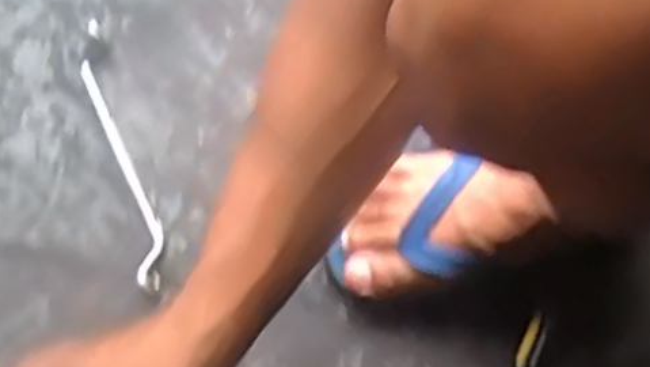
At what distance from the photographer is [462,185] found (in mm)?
597

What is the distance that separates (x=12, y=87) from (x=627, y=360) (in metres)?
0.512

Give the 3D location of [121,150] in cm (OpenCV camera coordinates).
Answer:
(-16.0, -2.6, 65.5)

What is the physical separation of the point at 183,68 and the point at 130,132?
0.069 m

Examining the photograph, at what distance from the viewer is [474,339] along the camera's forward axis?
24.09 inches

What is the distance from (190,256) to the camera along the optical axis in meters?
0.628

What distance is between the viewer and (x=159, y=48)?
2.243ft

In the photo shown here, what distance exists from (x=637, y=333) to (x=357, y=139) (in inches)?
12.11

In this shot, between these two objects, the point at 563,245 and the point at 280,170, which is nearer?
the point at 280,170

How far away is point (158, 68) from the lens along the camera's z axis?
67.9 centimetres

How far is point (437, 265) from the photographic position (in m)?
0.594

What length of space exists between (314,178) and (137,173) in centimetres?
26.6

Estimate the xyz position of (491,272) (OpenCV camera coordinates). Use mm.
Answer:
(121, 65, 622)

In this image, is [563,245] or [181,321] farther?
[563,245]

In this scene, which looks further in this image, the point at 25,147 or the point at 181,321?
the point at 25,147

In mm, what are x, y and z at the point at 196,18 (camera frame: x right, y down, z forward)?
(-108, -138, 694)

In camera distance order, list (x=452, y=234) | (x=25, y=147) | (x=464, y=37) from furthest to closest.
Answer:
1. (x=25, y=147)
2. (x=452, y=234)
3. (x=464, y=37)

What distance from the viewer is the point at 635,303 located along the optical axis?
2.030 feet

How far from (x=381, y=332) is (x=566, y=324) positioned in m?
0.131

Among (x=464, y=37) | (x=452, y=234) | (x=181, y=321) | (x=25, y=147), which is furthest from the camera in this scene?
(x=25, y=147)

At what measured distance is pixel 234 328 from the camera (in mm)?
420

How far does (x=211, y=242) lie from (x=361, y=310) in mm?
217

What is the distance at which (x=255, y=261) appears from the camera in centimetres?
42.0
